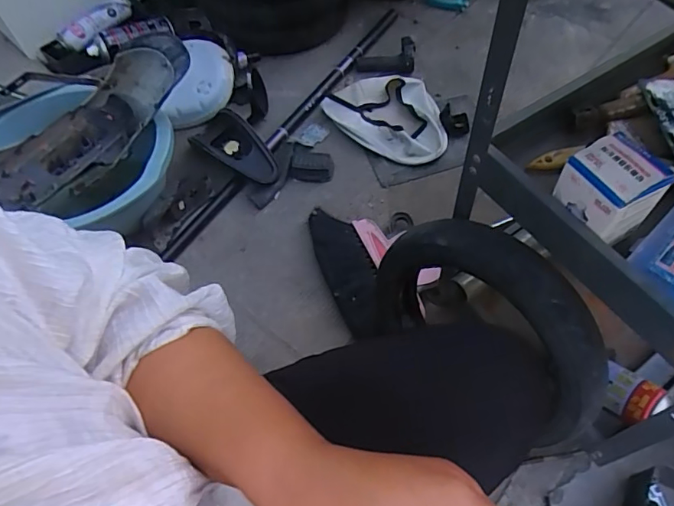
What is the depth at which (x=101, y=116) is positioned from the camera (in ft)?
3.158

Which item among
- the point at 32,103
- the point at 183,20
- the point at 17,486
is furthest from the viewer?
the point at 183,20

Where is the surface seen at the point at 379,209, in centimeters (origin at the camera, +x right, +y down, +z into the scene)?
(9.0, -9.2, 103.1)

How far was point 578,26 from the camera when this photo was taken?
4.422ft

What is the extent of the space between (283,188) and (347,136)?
0.667 ft

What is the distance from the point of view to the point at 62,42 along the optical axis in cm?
114.7

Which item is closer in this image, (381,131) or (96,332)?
(96,332)

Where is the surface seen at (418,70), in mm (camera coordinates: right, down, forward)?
(208, -462, 1235)

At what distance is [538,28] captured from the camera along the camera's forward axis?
137.1 cm

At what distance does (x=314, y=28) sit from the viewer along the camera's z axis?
123.6 cm

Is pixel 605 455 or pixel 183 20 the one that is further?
pixel 183 20

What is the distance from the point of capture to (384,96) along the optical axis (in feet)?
3.915

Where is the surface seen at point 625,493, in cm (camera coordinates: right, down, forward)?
(43.9, 36.6, 71.4)

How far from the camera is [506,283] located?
1.825ft

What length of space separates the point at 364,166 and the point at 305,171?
13.6 centimetres

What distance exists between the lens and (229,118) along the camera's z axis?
1067mm

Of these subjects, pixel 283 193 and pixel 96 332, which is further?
pixel 283 193

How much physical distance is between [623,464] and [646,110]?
532 millimetres

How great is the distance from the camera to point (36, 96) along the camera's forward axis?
1055 millimetres

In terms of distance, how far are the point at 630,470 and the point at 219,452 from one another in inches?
29.20

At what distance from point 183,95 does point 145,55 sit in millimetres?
240

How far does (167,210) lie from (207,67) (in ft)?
1.185

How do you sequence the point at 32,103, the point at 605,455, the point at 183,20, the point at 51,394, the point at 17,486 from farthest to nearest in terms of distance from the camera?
the point at 183,20 → the point at 32,103 → the point at 605,455 → the point at 51,394 → the point at 17,486
